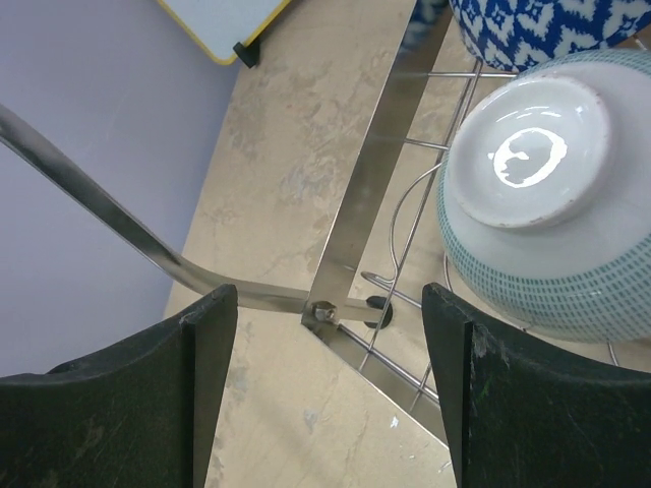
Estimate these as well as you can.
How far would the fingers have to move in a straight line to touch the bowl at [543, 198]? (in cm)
7.8 cm
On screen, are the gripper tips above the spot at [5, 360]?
yes
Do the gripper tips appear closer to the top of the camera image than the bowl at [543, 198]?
no
